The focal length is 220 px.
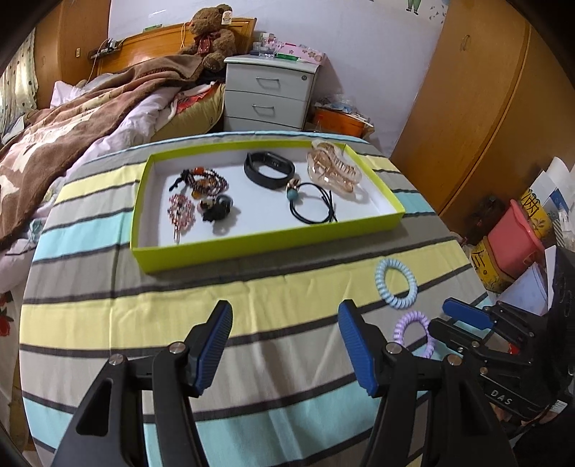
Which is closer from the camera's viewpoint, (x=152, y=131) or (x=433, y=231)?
(x=433, y=231)

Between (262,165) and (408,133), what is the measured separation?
123.3 centimetres

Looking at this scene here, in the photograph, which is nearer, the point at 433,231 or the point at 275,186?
the point at 275,186

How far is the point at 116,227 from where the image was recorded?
185 millimetres

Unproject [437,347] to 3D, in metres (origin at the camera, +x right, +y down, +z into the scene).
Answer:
(0.154, 0.100, 0.166)

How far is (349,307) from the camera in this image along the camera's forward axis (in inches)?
4.28

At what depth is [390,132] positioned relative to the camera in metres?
1.210

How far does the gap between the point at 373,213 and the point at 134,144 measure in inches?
23.56

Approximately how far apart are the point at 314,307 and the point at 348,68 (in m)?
1.409

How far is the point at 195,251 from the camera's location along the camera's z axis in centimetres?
16.2

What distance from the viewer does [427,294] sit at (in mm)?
202

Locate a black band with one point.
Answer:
[268, 169]

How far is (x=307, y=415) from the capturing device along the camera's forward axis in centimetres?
12.3

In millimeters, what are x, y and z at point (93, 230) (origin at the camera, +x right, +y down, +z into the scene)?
(-211, -18, 177)

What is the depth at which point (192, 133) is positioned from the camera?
75.9 cm

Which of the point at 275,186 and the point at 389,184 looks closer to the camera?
the point at 275,186

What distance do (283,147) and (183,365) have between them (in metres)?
0.281

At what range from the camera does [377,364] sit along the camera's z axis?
0.227 ft
